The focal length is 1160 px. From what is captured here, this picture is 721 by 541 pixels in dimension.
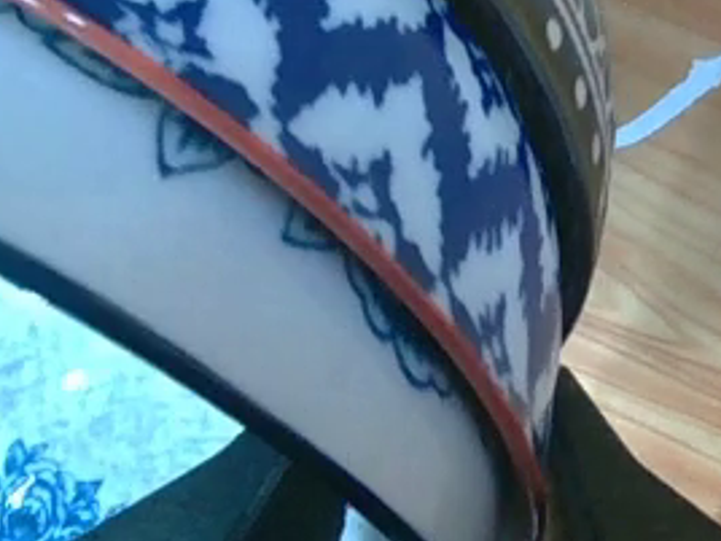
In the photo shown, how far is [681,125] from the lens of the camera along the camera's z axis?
176 mm

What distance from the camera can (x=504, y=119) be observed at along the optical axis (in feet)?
0.37

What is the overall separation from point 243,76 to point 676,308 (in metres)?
0.12

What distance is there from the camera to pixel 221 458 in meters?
0.11

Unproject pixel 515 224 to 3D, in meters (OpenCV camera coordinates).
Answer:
(0.015, -0.004, 0.110)

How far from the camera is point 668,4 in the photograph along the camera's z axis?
0.17m

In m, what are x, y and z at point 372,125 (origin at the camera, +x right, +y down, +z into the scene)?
(0.001, -0.012, 0.096)

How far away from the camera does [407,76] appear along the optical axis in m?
0.10

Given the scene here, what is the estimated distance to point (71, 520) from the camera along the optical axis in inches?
6.64

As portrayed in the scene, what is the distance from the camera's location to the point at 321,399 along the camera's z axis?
0.299 feet

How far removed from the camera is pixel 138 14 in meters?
0.09

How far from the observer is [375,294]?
0.315 feet

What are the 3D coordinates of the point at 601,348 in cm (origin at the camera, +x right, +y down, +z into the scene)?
(4.3, 1.4, 20.2)
